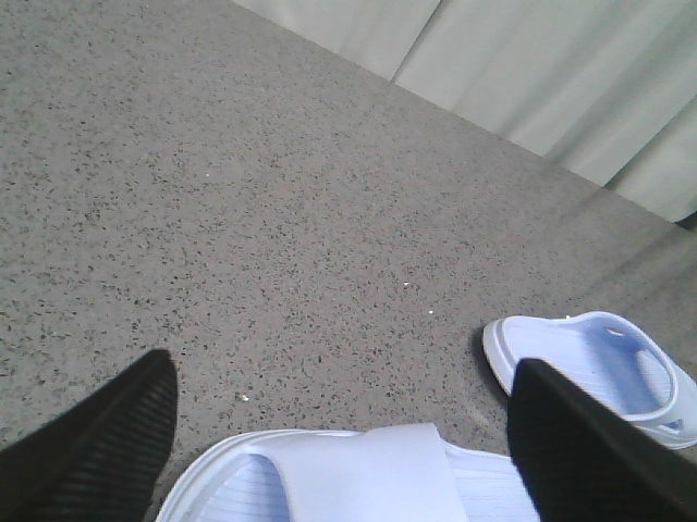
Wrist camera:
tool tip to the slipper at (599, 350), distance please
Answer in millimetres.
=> 410 millimetres
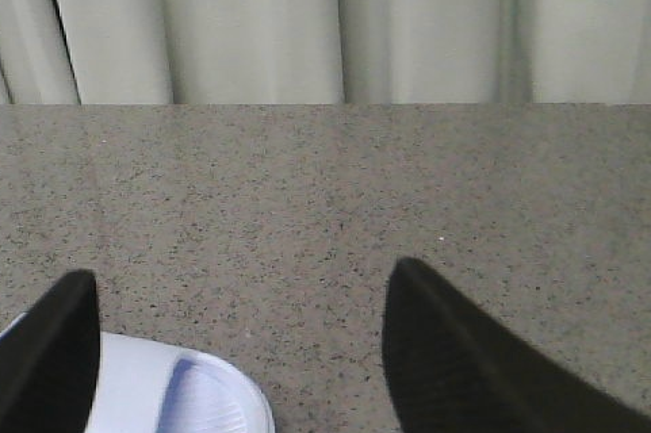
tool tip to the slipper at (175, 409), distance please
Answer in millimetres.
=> 219 millimetres
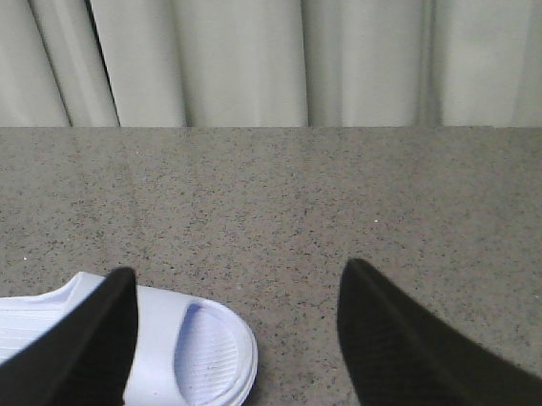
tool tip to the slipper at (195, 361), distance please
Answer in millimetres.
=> 208 millimetres
